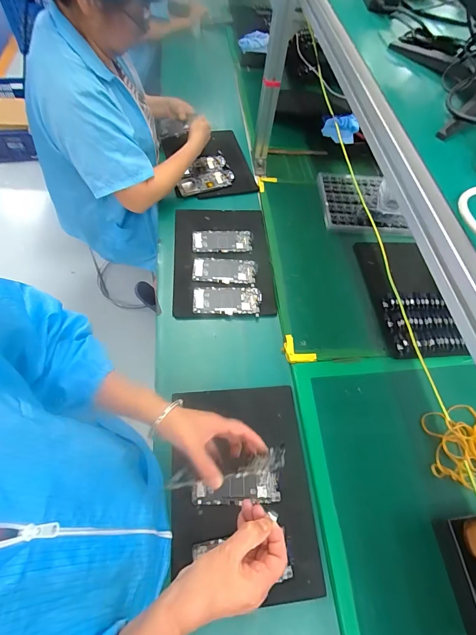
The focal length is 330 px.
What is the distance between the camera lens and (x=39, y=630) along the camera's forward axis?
0.257m

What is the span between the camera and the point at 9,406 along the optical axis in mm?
271

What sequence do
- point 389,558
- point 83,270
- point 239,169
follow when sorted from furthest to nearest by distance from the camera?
point 83,270 > point 239,169 > point 389,558

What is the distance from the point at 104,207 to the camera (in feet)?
3.043

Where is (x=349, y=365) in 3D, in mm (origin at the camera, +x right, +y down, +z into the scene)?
(248, 105, 733)

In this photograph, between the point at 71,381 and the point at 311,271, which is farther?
the point at 311,271

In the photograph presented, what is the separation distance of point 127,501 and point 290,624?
1.382ft

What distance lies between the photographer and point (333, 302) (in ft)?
2.676

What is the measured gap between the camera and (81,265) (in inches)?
65.00

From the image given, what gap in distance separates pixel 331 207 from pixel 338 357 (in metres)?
0.466

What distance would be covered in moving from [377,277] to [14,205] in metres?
1.758

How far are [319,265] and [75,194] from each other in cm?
68.6

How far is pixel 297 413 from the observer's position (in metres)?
0.662

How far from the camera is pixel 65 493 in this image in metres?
0.305

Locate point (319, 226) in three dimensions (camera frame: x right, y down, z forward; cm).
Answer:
(23.2, -25.9, 92.6)

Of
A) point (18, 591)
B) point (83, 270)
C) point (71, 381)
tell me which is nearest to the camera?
point (18, 591)

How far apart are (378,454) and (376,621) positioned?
256 mm

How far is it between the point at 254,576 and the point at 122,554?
145 mm

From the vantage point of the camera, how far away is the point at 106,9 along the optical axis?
0.596m

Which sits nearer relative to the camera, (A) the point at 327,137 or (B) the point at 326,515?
(B) the point at 326,515

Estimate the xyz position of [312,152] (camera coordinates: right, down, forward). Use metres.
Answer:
(0.254, -0.559, 1.095)

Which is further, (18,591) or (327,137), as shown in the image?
(327,137)

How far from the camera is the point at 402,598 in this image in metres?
0.565
